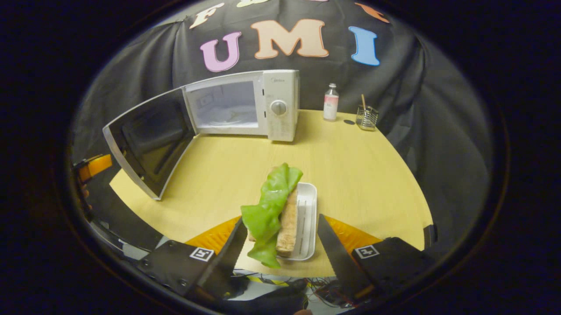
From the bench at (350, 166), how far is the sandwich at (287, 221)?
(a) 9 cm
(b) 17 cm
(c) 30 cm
c
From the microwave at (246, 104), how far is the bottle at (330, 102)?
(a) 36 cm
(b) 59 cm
a
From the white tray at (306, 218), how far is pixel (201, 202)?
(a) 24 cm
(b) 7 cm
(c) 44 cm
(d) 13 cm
a
